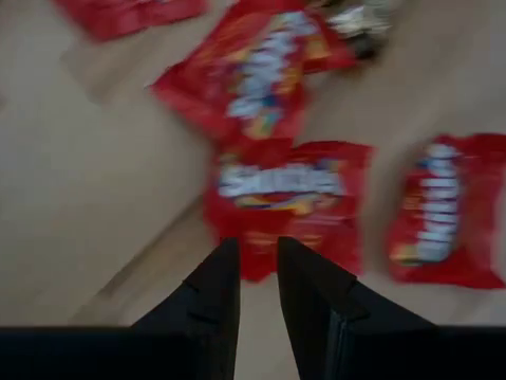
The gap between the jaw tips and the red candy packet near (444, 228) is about 10 cm.
